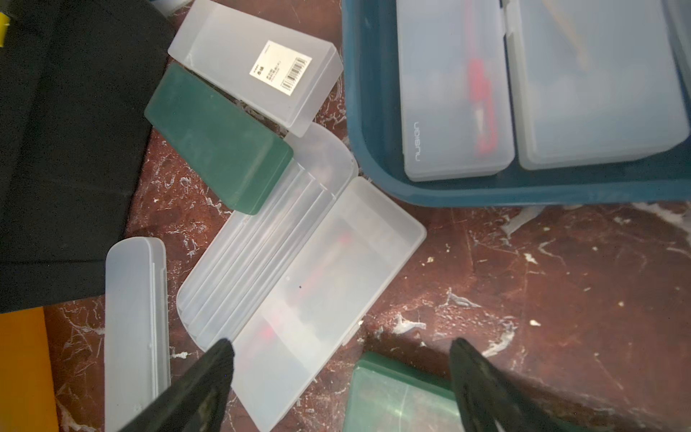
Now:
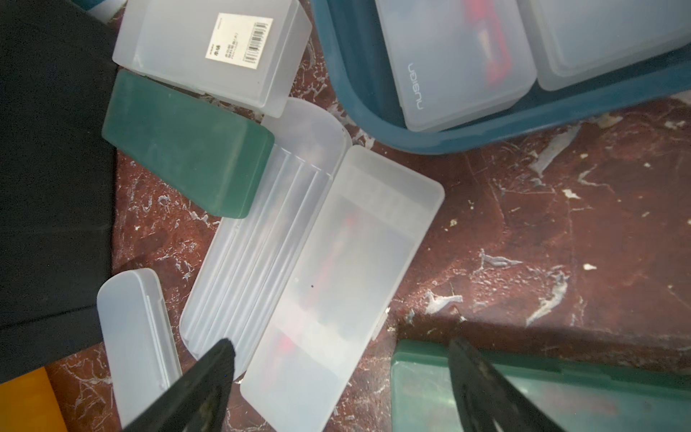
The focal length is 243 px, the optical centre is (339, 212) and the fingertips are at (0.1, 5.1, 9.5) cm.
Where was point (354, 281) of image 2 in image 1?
[336, 291]
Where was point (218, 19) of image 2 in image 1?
[266, 45]
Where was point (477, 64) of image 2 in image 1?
[470, 135]
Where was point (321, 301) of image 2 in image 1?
[305, 301]
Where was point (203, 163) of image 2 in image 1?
[229, 161]
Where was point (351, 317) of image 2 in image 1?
[328, 321]
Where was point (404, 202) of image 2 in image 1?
[391, 233]
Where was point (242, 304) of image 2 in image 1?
[236, 289]
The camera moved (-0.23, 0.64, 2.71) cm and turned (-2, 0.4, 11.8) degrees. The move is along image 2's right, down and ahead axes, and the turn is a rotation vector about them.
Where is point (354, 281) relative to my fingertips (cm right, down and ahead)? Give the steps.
In image 1: (336, 291)
Lens distortion: small
Corrected for the turn = (336, 291) rotated by (2, -0.4, -11.8) degrees = (350, 281)
Parallax in x = 350 - 354 = -4 px, too small to triangulate
Estimated depth ≈ 16.2 cm
Right of the camera ≈ 1.0 cm
Down from the camera ≈ 4.3 cm
Offset = (right, down, depth) - fingertips = (1.0, 4.3, 16.2) - (0.1, 5.1, 9.5) = (0.9, -0.8, 6.7) cm
Between the fingers? no
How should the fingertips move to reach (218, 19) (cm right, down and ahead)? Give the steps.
In image 1: (266, 45)
Lens distortion: small
Corrected for the turn = (266, 45) rotated by (2, -0.4, -11.8) degrees = (228, 51)
Parallax in y = 51 - 19 = 32 px
Pixels from centre = 51 - 212 = -161 px
Depth = (focal length · move down - pixels from centre · move ahead) / parallax = (243 · 0.64 - (-161) · 2.71) / 32 = (155.52 - (-436.31)) / 32 = 591.83 / 32 = 18.5 cm
Right of the camera ≈ -9.2 cm
Down from the camera ≈ -13.7 cm
Offset = (right, down, depth) - fingertips = (-9.2, -13.7, 18.5) - (0.1, 5.1, 9.5) = (-9.3, -18.8, 9.0) cm
Between the fingers? no
